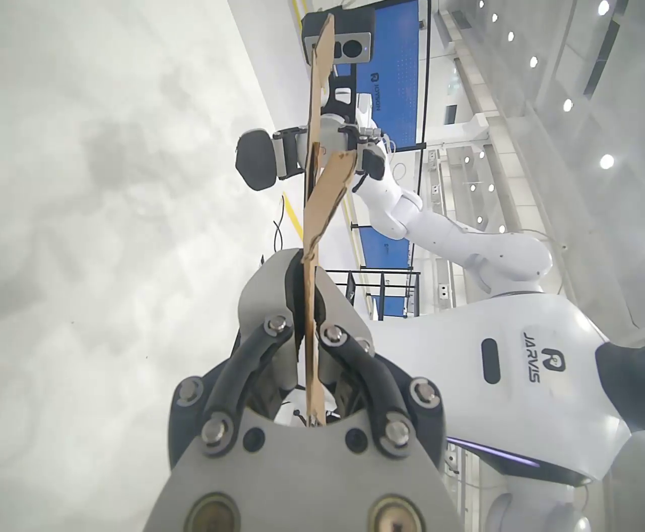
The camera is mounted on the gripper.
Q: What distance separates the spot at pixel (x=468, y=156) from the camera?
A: approximately 529.1 cm
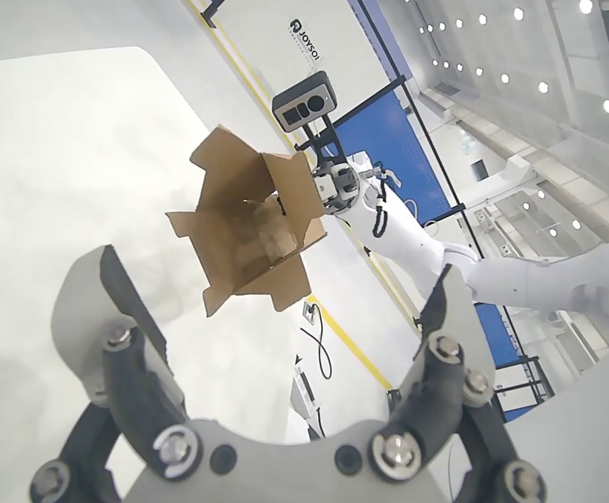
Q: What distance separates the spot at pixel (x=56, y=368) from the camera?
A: approximately 23.0 cm
